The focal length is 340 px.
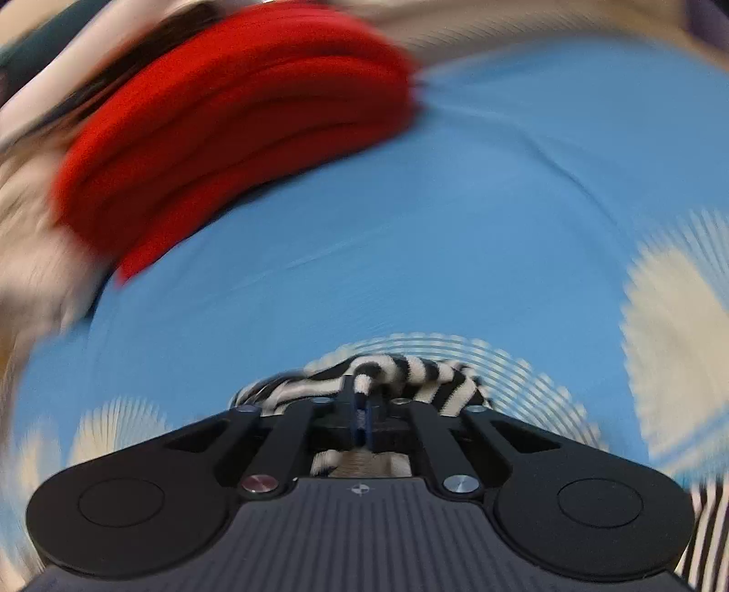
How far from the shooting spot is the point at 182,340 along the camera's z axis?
363 millimetres

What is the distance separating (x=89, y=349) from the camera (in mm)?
451

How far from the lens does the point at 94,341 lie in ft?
1.494

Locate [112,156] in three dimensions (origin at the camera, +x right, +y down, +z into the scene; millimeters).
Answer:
(-320, -193, 329)

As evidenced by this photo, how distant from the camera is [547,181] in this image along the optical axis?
0.302m

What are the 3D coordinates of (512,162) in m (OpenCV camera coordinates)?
(0.172, -0.160, 0.334)

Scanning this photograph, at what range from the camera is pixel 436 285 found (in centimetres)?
28.5

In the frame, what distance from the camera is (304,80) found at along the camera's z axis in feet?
1.067

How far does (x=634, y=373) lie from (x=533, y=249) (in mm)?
137

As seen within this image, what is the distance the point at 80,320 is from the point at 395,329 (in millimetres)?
618

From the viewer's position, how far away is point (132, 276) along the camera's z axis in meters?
0.502

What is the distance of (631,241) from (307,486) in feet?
1.039

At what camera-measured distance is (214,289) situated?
1.288 feet

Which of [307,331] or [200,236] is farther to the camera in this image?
[200,236]

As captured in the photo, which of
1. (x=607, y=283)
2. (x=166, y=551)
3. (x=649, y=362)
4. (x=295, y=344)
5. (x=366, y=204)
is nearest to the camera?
(x=166, y=551)

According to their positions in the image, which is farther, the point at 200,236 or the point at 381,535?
the point at 200,236

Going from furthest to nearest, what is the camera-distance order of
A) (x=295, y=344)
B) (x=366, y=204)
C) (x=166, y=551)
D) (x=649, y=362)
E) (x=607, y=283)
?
(x=366, y=204)
(x=295, y=344)
(x=607, y=283)
(x=649, y=362)
(x=166, y=551)

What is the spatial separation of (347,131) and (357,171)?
0.056 metres

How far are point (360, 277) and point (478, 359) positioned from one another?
137mm

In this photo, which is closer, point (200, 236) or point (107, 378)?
point (107, 378)

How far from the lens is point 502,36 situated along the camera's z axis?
58.5 cm

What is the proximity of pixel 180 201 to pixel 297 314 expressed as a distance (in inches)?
11.14

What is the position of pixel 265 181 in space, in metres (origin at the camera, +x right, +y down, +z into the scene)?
(-0.145, -0.191, 0.494)
